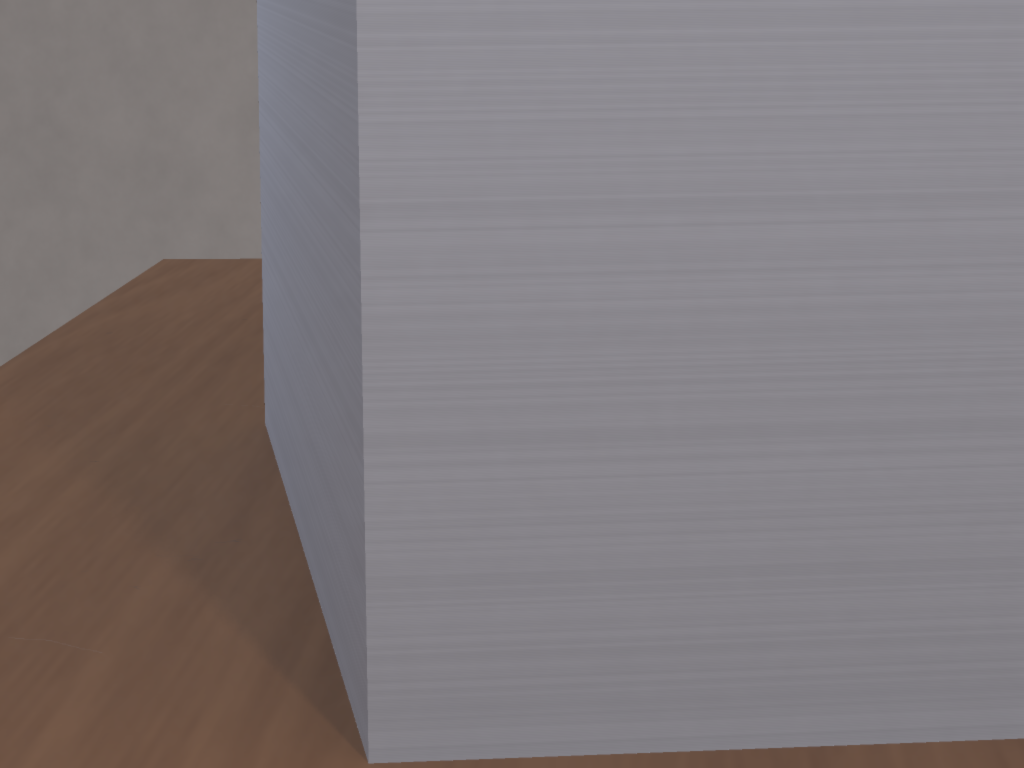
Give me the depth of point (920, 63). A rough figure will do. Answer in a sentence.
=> That's 41 centimeters.
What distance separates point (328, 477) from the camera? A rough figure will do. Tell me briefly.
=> Around 49 centimeters.
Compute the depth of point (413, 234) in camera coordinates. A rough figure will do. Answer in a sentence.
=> I'd estimate 41 centimeters.
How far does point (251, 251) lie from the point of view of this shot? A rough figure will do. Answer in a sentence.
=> I'd estimate 382 centimeters.
